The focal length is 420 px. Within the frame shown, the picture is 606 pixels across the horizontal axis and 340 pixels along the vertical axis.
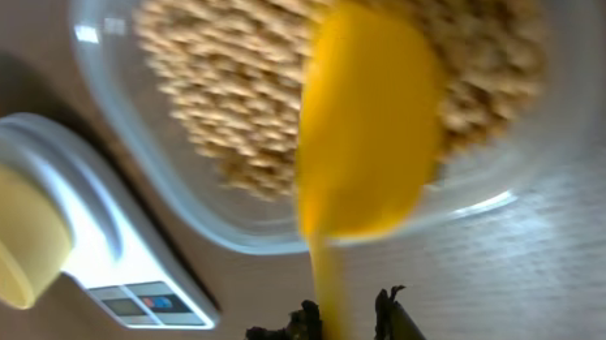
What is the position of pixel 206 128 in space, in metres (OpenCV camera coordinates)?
(-0.040, -0.017, 0.182)

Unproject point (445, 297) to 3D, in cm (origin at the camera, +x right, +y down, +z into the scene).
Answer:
(8.1, 7.3, 23.2)

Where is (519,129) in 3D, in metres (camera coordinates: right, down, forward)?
(0.061, -0.011, 0.114)

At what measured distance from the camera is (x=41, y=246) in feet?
1.000

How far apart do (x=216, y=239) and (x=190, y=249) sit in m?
0.171

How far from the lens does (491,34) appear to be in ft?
0.370

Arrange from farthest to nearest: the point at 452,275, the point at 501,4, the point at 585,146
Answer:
the point at 452,275, the point at 585,146, the point at 501,4

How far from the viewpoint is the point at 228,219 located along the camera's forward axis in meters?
0.181

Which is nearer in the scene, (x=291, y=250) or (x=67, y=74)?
(x=291, y=250)

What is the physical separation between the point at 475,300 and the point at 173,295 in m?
0.235

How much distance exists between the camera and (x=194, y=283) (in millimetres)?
352

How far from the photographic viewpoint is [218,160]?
0.187m

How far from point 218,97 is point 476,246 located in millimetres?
142

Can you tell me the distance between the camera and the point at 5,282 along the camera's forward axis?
0.357 metres

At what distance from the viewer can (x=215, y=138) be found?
18.3 cm

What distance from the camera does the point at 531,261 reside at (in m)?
0.193

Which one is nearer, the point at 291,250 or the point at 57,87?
the point at 291,250

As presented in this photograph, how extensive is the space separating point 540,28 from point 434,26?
28 millimetres

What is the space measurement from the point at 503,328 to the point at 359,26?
18.7 cm

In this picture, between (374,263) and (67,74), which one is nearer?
(374,263)

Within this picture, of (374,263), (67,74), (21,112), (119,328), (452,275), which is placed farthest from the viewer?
(119,328)

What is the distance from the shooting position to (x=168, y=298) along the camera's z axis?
35.4cm

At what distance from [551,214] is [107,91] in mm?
191
